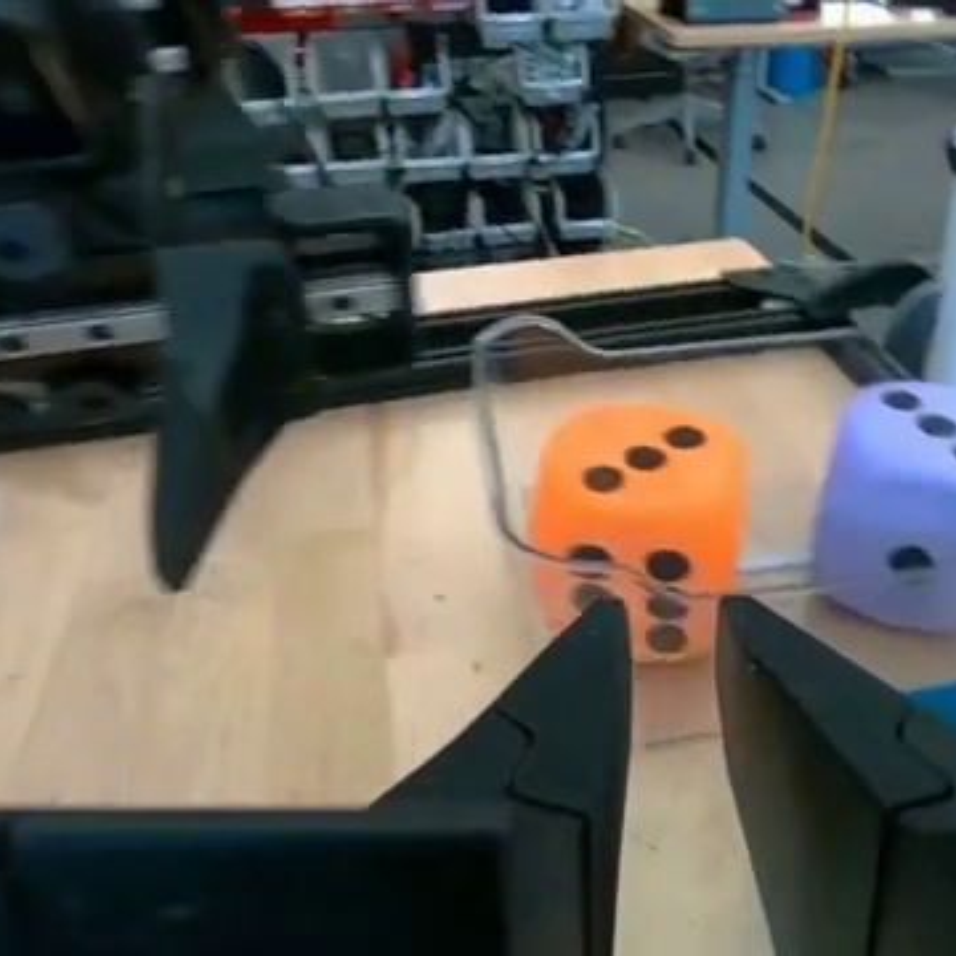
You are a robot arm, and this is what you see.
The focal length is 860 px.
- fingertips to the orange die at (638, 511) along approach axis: 19 cm
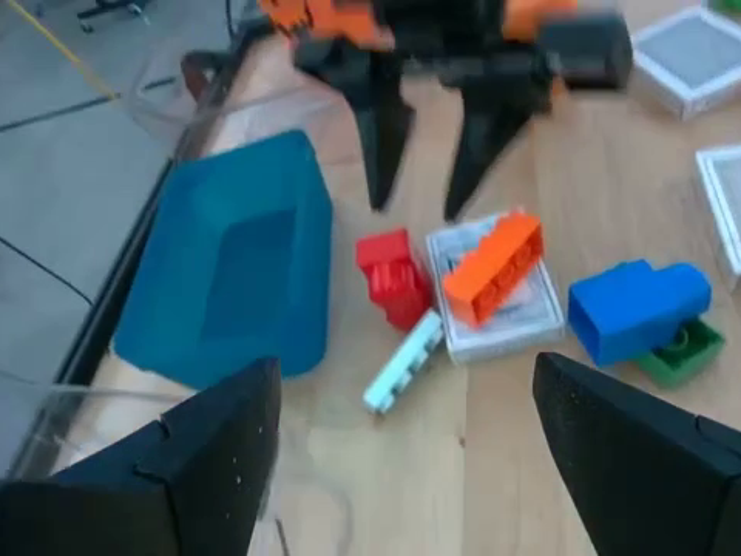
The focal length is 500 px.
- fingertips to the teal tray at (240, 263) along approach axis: 30 cm
